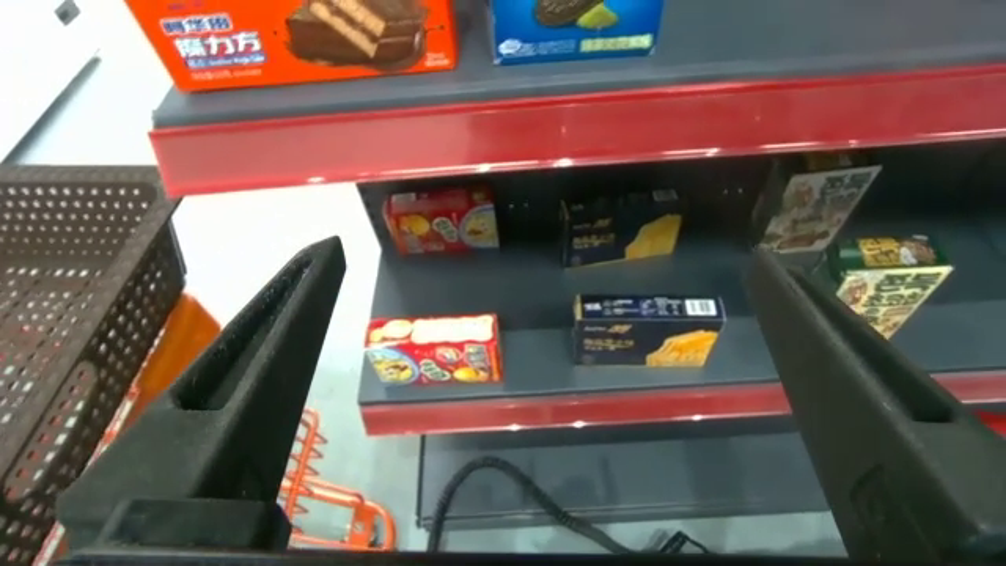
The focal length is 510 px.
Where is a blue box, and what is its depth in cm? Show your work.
Position in the image: (528, 41)
Edges: (492, 32), (657, 32)
Size in pixels = 657 - 492 = 165 px
Real size ≈ 9.5 cm
Depth = focal length × real size / size in pixels = 510 × 9.5 / 165 = 29.4 cm
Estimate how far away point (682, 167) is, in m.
0.67
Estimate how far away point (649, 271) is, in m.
0.70
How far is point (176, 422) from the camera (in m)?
0.08
